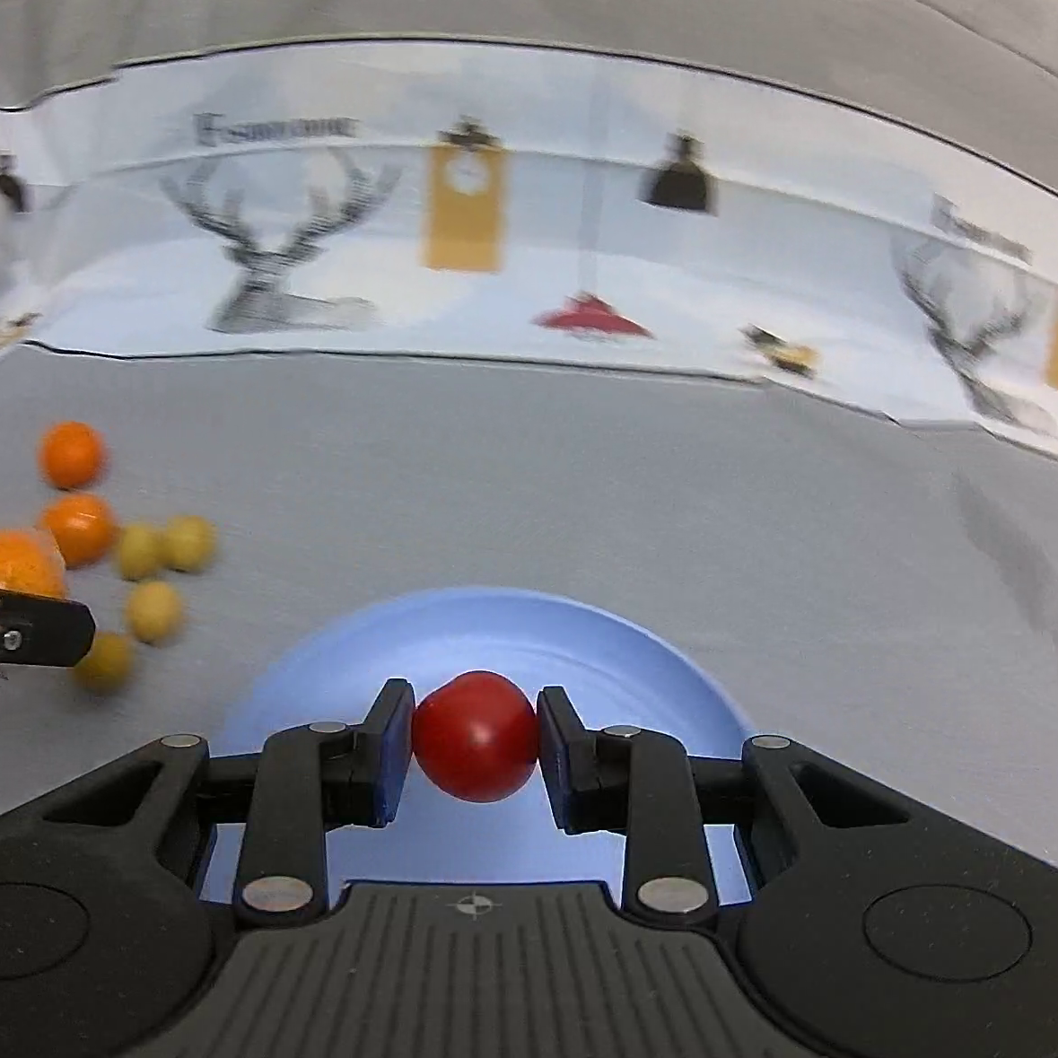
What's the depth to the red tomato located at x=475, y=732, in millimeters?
Its depth is about 133 mm.

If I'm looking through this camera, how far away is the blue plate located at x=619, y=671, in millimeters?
Somewhere near 259 mm.

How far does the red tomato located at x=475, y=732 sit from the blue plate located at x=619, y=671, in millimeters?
Looks like 139 mm.

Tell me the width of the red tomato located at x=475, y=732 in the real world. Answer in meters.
Close to 0.026 m.

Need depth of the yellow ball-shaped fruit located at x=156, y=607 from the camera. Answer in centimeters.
26.3 cm, roughly.

